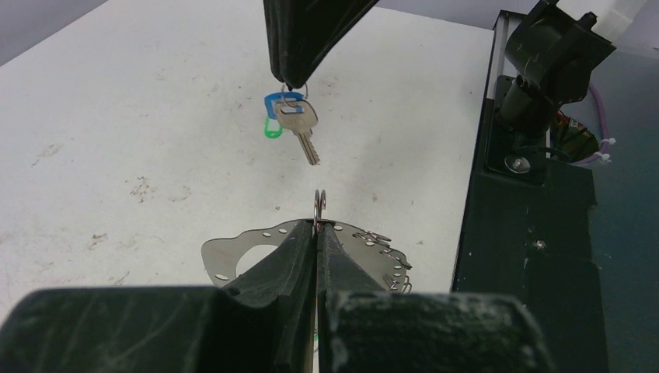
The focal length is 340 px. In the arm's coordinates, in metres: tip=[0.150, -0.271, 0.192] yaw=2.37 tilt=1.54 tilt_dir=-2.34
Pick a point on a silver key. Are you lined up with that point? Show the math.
Silver key: pixel (298, 122)
Going straight down, the gripper lands at: (315, 336)
Gap right in the picture ≈ -0.012 m
Gap up in the picture ≈ 0.070 m
Picture right, in the arm's axes = (cos(yaw), sin(yaw)) = (cos(2.37), sin(2.37)) = (-0.717, 0.697)
Picture up, in the arm's axes = (-sin(yaw), cos(yaw)) = (-0.697, -0.717)
Move = gap right · picture right + gap up · picture up = -0.012 · (-0.717, 0.697) + 0.070 · (-0.697, -0.717) = (-0.040, -0.059) m
New position = tip + move = (0.150, -0.271) + (-0.040, -0.059) = (0.110, -0.330) m
Length of the move = √((-0.040)² + (-0.059)²) = 0.071 m
Lined up (within 0.02 m)? 0.071 ≥ 0.02, so no
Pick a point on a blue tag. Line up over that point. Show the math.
Blue tag: pixel (294, 96)
Going straight down, the gripper lands at: (315, 336)
Gap right in the picture ≈ -0.015 m
Gap up in the picture ≈ 0.076 m
Picture right, in the arm's axes = (cos(yaw), sin(yaw)) = (cos(2.37), sin(2.37)) = (-0.717, 0.697)
Picture up, in the arm's axes = (-sin(yaw), cos(yaw)) = (-0.697, -0.717)
Move = gap right · picture right + gap up · picture up = -0.015 · (-0.717, 0.697) + 0.076 · (-0.697, -0.717) = (-0.042, -0.065) m
New position = tip + move = (0.150, -0.271) + (-0.042, -0.065) = (0.108, -0.336) m
Length of the move = √((-0.042)² + (-0.065)²) = 0.077 m
Lined up before the move (within 0.02 m)? 0.077 ≥ 0.02, so no
